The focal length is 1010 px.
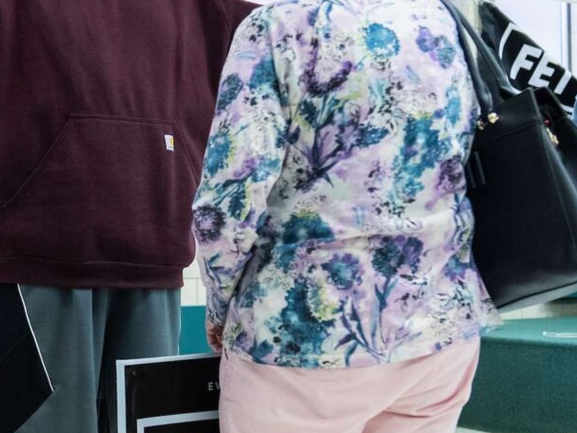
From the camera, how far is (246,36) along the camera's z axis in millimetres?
1272

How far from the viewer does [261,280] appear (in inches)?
50.6

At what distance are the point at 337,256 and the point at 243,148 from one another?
0.17 metres

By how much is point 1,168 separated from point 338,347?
719 mm

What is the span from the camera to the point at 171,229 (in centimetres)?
175

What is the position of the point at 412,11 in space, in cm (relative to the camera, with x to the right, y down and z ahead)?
(15, -25, 130)

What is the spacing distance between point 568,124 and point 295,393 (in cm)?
55

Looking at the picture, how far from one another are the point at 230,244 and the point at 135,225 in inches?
19.1

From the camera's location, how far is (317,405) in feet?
4.05

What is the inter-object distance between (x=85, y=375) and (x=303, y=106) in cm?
68

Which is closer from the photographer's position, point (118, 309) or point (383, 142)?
point (383, 142)

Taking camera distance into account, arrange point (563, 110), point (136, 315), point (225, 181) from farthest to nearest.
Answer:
point (136, 315) > point (563, 110) > point (225, 181)

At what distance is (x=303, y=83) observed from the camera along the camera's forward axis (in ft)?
4.08

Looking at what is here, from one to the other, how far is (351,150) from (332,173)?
0.04 meters

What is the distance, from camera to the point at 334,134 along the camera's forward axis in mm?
1257

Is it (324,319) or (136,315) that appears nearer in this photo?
(324,319)

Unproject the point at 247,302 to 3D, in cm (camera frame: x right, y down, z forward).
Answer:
(-5, 11, 129)

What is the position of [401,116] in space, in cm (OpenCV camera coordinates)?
(13, -12, 127)

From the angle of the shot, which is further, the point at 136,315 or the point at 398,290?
the point at 136,315

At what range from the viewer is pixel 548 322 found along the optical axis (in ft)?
19.0

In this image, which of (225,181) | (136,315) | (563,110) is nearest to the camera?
(225,181)

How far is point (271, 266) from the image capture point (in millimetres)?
1284

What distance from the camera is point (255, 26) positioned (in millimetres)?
1268
